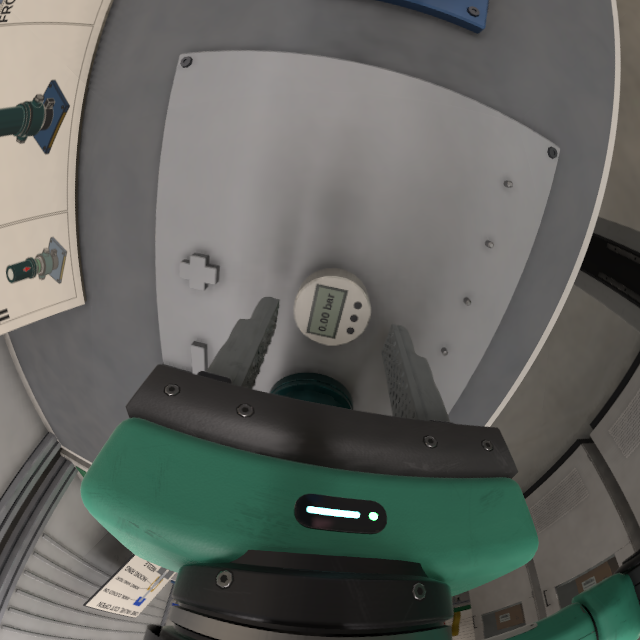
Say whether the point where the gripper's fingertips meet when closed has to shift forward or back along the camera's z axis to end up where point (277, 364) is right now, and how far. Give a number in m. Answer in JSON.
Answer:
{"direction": "forward", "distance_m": 0.055}

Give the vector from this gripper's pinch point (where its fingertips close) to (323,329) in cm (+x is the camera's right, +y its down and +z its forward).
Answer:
(-0.5, 0.2, 1.8)

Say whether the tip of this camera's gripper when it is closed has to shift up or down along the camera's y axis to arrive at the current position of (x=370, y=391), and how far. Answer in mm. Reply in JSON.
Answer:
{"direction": "down", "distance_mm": 54}

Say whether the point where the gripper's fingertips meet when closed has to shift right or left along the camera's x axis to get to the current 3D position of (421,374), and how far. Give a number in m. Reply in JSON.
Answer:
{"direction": "right", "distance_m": 0.037}

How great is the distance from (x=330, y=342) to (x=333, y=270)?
4.6cm

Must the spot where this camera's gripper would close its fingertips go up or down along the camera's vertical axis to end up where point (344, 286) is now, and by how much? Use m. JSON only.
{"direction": "up", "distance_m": 0.023}

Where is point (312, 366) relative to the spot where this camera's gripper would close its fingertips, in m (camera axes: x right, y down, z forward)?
(-0.013, 0.031, 0.053)

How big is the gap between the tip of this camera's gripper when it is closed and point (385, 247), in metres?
0.059

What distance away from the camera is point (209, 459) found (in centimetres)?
5.4

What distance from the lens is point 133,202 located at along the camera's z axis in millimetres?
172

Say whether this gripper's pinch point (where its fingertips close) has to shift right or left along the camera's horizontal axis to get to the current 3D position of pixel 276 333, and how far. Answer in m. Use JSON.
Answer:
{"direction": "left", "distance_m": 0.038}

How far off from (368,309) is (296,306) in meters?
0.044

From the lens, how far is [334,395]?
213 millimetres

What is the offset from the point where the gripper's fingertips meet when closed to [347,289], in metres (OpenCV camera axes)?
(0.009, -0.022, 0.005)

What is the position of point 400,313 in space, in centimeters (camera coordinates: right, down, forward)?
(5.4, -0.4, 19.2)

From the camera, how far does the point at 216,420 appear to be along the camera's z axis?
0.211ft

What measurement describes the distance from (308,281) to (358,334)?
0.046m

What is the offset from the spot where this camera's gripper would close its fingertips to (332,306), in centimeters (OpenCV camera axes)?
(0.0, -1.2, 1.0)

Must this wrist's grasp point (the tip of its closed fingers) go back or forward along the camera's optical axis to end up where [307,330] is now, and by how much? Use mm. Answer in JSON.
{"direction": "forward", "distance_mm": 19}

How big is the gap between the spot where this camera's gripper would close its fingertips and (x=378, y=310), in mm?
43
